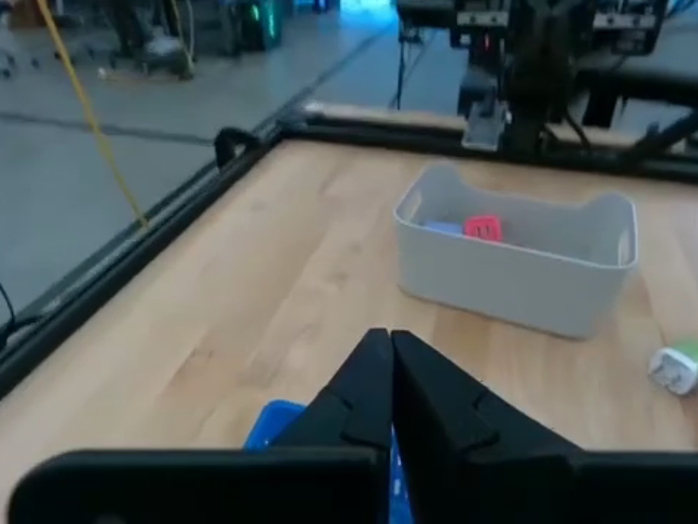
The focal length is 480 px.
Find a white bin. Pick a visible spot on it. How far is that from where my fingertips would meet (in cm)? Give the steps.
Where the fingertips would meet: at (386, 346), depth ≈ 11.0 cm
White bin: at (540, 279), depth ≈ 39.0 cm
Ahead = object depth − fingertip depth = 39.0 − 11.0 = 28.0 cm
Right of the fingertips ≈ 15.2 cm
Down from the fingertips ≈ -0.5 cm
Distance = √(ahead² + right² + down²) = √(28.0² + 15.2² + (-0.5)²) = 31.9 cm
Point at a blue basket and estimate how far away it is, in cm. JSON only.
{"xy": [277, 413], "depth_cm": 29.6}
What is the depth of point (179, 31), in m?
3.72
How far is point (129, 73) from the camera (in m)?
3.79
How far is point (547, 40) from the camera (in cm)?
43.7
